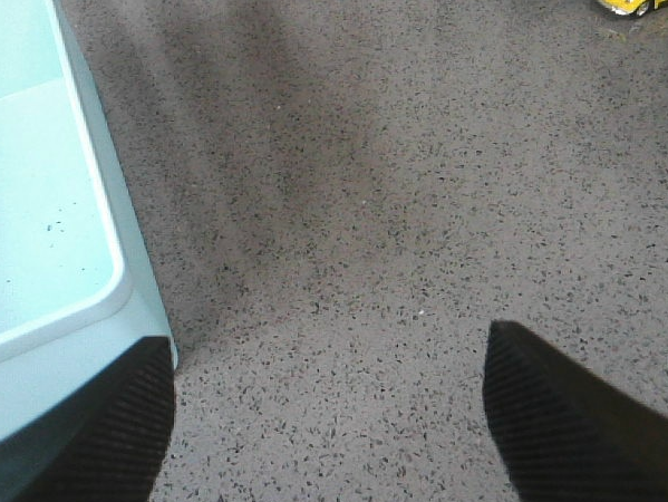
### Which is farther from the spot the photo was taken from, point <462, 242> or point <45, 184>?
point <45, 184>

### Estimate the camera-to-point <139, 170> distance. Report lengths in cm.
~39.7 cm

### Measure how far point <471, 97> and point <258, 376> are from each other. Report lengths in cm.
~25.1 cm

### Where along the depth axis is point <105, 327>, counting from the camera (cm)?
~23.3 cm

